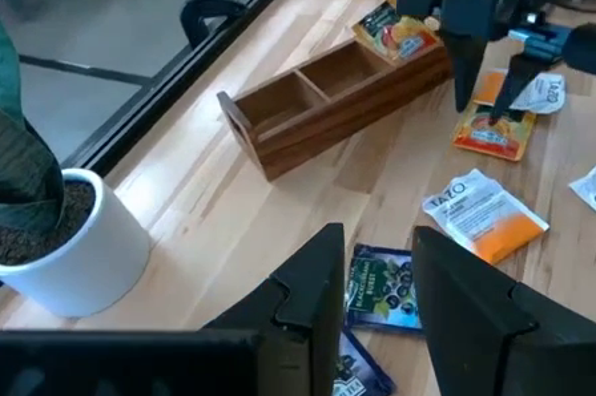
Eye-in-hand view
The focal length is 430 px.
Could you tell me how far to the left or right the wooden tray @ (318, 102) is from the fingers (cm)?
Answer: left 3.7 cm
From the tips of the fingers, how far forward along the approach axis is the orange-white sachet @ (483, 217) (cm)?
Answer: 21.4 cm
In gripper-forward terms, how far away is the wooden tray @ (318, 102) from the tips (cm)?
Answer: 31.2 cm
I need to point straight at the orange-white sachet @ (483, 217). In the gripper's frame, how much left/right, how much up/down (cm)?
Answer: right 9.9 cm; down 9.5 cm
